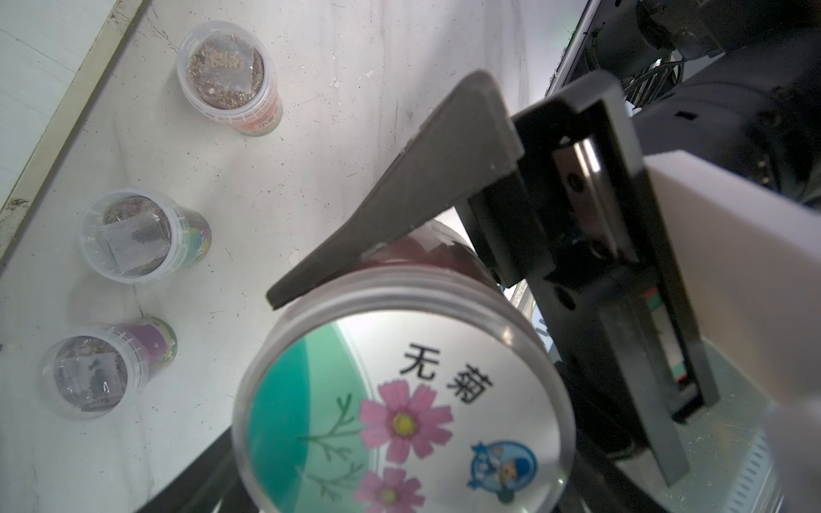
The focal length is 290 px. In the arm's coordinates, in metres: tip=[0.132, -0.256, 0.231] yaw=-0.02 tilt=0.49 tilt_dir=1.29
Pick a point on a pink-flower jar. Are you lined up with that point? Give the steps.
Pink-flower jar: pixel (403, 403)
Going straight down, the gripper lands at: (404, 415)
Gap right in the picture ≈ -0.004 m
Gap up in the picture ≈ 0.020 m
Picture right, in the arm's axes = (cos(yaw), sin(yaw)) = (cos(-0.02), sin(-0.02)) = (1.000, -0.020)
Picture up, in the arm's axes = (-sin(yaw), cos(yaw)) = (0.020, 1.000)
Move = gap right × picture right + gap up × picture up = -0.004 × (1.000, -0.020) + 0.020 × (0.020, 1.000) = (-0.004, 0.020) m
Goal = tip + move = (0.132, -0.256) + (-0.004, 0.020) = (0.128, -0.236) m
Distance to move = √((-0.004)² + 0.020²) = 0.02040 m
Lined up (within 0.02 m)? 0.02040 ≥ 0.02, so no
